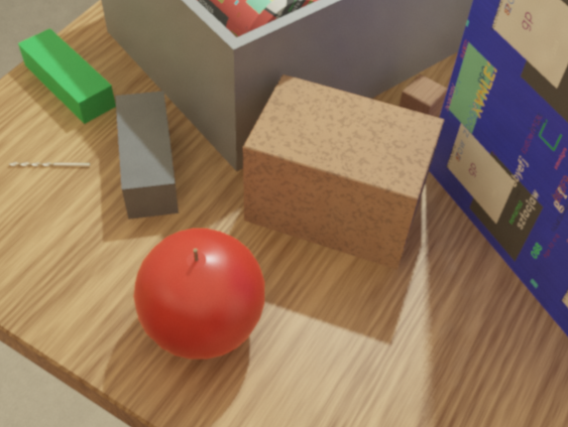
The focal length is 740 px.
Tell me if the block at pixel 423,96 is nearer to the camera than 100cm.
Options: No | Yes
Yes
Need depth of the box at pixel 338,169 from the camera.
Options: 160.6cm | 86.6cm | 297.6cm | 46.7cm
46.7cm
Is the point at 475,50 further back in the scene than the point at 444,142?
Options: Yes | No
No
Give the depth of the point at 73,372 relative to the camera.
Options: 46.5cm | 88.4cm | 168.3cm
46.5cm
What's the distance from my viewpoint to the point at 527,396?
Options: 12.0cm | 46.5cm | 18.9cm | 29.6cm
46.5cm
